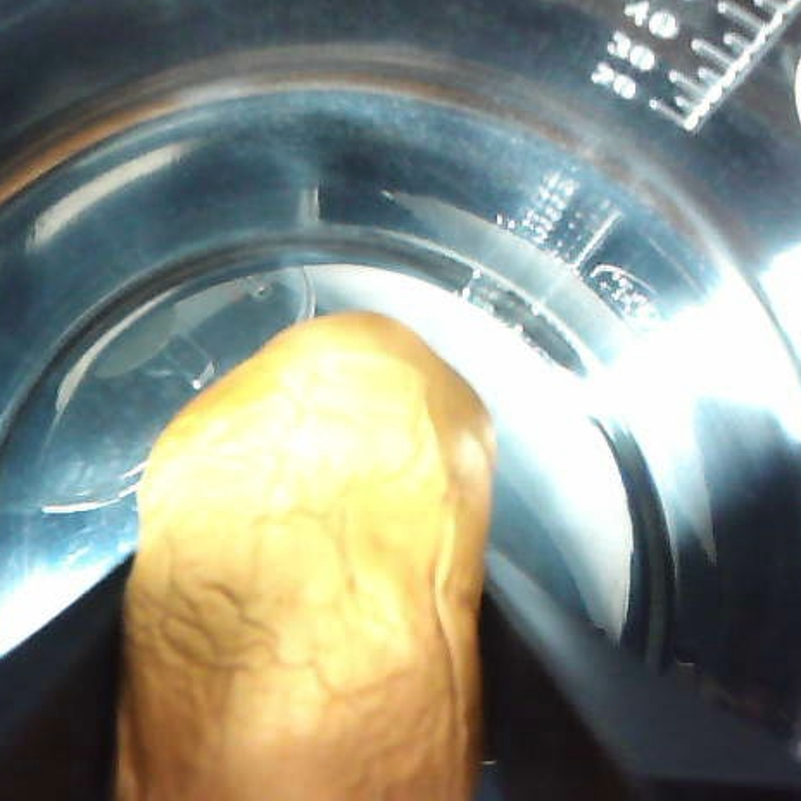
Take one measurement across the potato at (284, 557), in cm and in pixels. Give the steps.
True size ≈ 4.2 cm
Opposite edges: (138, 552), (482, 566)
Size in the image = √((482 − 138)² + (566 − 552)²) = 344 px
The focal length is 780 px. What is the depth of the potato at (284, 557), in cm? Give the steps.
Depth = focal length × true size / size in the image = 780 × 4.2 / 344 = 9.5 cm
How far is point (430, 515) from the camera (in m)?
0.09
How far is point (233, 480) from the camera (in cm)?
9.2
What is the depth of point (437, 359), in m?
0.10
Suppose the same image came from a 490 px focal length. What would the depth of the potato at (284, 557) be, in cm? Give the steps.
Depth = focal length × true size / size in the image = 490 × 4.2 / 344 = 6.0 cm
